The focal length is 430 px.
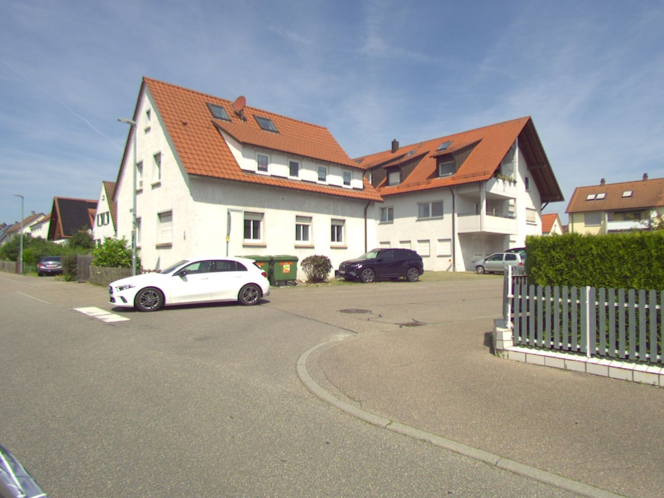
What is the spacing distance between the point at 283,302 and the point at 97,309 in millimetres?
5256

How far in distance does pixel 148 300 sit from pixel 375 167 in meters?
28.3

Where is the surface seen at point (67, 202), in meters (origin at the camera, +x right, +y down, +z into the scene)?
(-37.00, -6.36, 61.89)

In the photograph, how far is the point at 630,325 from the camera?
5313 millimetres

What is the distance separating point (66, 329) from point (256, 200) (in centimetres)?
1123

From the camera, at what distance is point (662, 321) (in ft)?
16.6

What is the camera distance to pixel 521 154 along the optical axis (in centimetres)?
3577

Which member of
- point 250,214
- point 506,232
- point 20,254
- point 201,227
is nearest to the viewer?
point 201,227

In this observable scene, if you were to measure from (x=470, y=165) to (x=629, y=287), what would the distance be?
2771 cm

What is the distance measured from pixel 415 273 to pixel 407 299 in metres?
6.54

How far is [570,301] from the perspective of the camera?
215 inches

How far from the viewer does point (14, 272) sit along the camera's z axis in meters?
39.0

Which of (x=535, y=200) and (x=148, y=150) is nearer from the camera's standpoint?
(x=148, y=150)

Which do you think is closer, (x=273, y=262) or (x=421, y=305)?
(x=421, y=305)

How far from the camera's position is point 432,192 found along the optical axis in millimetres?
32099

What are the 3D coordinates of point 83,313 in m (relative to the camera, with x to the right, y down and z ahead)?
(-6.49, 1.63, 11.53)

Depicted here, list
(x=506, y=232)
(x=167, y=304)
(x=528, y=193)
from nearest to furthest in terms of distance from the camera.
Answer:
1. (x=167, y=304)
2. (x=506, y=232)
3. (x=528, y=193)

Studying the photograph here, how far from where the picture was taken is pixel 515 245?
34.7m

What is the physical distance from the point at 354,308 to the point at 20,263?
39.8 meters

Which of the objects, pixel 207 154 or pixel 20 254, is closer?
pixel 207 154

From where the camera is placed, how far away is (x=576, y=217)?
52519 millimetres

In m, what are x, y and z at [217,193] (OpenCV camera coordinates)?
(-4.78, -2.27, 18.24)

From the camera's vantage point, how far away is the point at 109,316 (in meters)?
10.9
